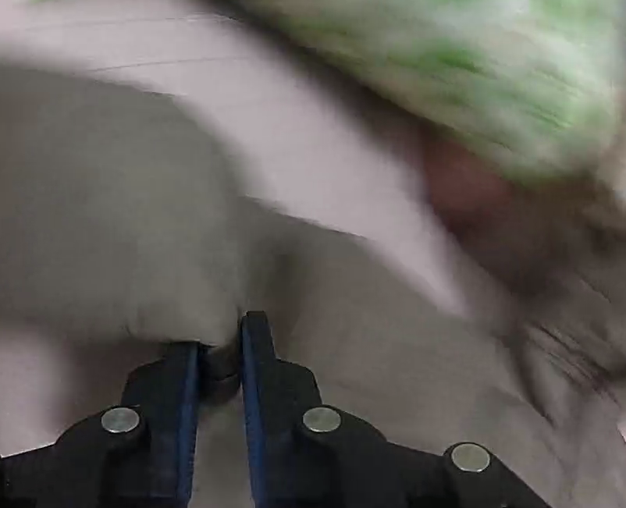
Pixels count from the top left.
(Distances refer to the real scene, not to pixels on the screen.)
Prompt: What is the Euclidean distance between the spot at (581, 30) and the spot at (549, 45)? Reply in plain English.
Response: Best guess: 1.5 inches.

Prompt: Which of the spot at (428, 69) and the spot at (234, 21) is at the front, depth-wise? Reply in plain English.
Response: The spot at (428, 69) is nearer.

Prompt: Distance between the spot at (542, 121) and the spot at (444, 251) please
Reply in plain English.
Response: I get 7.7 inches.

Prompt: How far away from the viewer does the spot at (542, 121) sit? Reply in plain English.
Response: The camera is 9.4 inches from the spot at (542, 121).

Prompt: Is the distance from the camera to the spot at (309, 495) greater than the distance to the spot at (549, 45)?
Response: no

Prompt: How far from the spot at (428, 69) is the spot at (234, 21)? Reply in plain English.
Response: The distance is about 6.3 inches.

